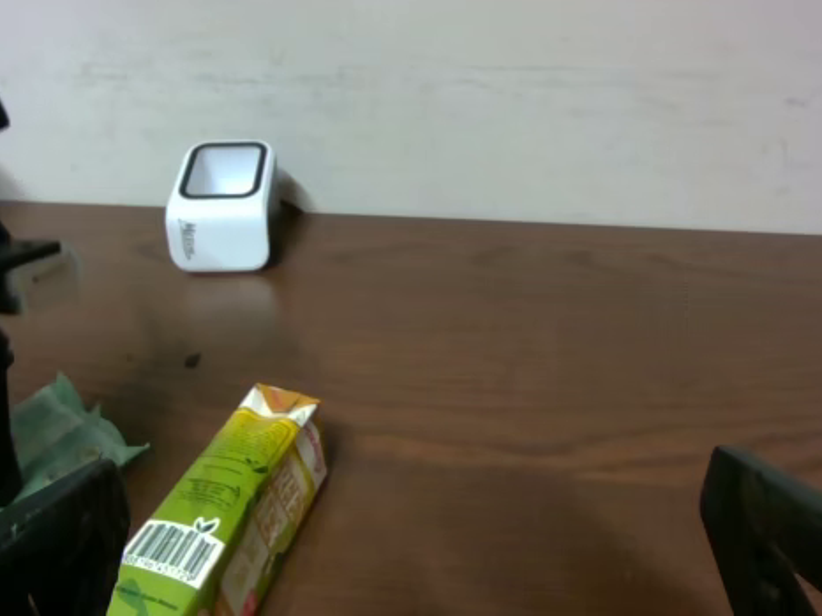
**What lateral correction lines the TCP up with the green packet @ column 207, row 546?
a: left by 7.3 cm
b: right by 7.3 cm**
a: left by 7.3 cm

**In the direction the gripper is pointing, how far off is the green packet @ column 207, row 546?
a: 30.9 cm
b: 60.5 cm
c: 15.8 cm
d: 8.1 cm**
d: 8.1 cm

**Using the camera on the wrist, should the hand be nudged up or down to point right at the green packet @ column 207, row 546?
a: down
b: up**
a: down

